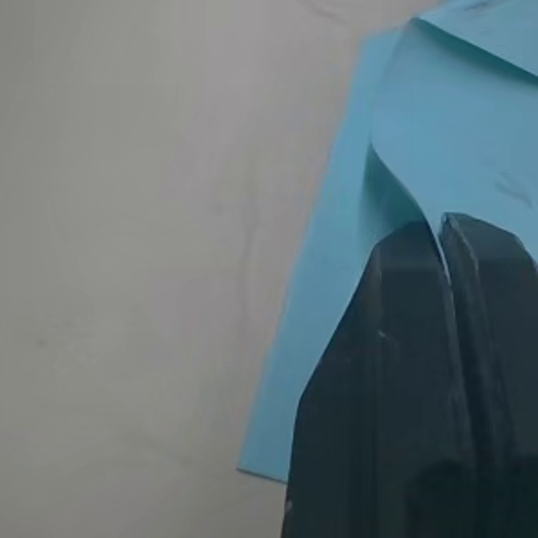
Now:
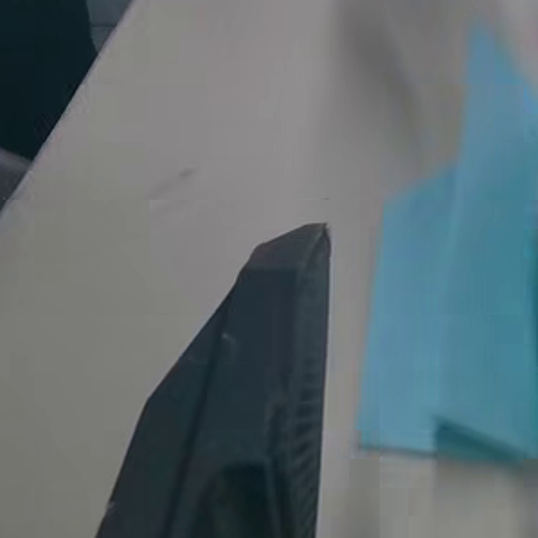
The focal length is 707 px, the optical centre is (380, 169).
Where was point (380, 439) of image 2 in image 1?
[277, 411]
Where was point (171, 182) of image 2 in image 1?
out of view
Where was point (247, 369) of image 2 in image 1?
on the gripper
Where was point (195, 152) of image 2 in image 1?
out of view
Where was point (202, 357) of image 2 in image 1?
on the gripper
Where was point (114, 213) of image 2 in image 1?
out of view
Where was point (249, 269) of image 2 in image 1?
on the gripper
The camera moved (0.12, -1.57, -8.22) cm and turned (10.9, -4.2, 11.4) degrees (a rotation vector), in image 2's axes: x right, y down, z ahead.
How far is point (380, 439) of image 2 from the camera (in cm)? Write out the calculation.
Match in image 1: (277, 411)
Lens distortion: small
Corrected for the turn = (277, 411) rotated by (-10.9, 4.2, -11.4) degrees = (390, 583)
Shift in y = 583 - 439 = 144 px
Pixels from centre = 583 - 169 = 414 px
Depth = (focal length · move down - pixels from centre · move ahead) / shift = (707 · (-1.57) - 414 · (-8.22)) / 144 = (-1109.99 - (-3403.08)) / 144 = 2293.09 / 144 = 15.9 cm
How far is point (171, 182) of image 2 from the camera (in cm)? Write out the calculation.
Match in image 1: out of view, so can't triangulate
Depth ≈ 20.6 cm
